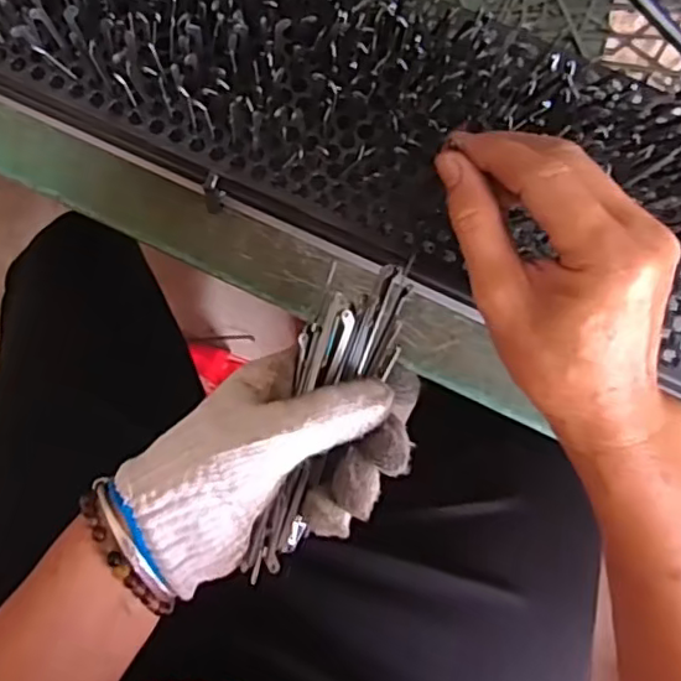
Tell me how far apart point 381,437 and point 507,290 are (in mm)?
90

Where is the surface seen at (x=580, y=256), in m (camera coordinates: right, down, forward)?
(0.082, -0.032, 0.255)

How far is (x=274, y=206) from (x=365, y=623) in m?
0.259

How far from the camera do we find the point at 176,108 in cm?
33.3

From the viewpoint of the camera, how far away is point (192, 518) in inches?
11.92

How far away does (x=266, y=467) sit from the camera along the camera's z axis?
307mm

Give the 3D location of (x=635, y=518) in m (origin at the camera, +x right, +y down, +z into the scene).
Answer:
(0.106, 0.061, 0.294)

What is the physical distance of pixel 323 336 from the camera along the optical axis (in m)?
0.334

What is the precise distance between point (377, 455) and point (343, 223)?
0.114 m

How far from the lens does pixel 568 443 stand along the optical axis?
0.972 feet

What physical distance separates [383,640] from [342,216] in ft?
0.838

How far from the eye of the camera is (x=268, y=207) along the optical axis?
0.354m

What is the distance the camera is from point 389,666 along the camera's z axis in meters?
0.451

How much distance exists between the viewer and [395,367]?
341 mm

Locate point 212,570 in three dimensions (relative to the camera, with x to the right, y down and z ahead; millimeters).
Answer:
(-58, 97, 322)

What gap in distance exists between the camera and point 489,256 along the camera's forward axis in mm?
278

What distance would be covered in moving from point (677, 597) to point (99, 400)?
0.406 m

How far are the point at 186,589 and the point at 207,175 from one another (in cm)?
19.2
